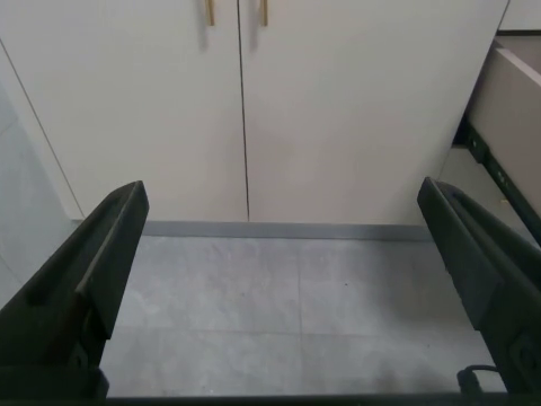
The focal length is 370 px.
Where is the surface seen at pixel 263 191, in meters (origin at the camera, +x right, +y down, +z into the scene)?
(-0.016, -0.024, 0.772)

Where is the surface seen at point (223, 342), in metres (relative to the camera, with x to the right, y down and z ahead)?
(-0.096, 0.284, 0.748)

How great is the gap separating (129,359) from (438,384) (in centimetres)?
59.4

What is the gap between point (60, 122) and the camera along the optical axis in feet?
2.14

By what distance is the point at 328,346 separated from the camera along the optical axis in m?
0.74

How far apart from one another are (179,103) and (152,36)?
0.11m

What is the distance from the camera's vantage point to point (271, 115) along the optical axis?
0.65 m

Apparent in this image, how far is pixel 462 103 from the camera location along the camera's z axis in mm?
629

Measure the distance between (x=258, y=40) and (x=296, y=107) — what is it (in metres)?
0.13

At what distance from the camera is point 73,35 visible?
1.808 ft

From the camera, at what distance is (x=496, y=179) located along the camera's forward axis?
0.57 metres

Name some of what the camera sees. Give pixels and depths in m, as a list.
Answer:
- cabinet doors [237,100]: 0.630 m

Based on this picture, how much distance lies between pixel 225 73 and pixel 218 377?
55.1 cm

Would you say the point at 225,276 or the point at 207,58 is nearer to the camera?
the point at 207,58

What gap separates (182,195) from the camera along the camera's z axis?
776mm

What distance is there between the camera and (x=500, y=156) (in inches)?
22.42

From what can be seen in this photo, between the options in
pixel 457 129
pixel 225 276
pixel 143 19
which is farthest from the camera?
pixel 225 276

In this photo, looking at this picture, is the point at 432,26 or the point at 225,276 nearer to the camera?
the point at 432,26
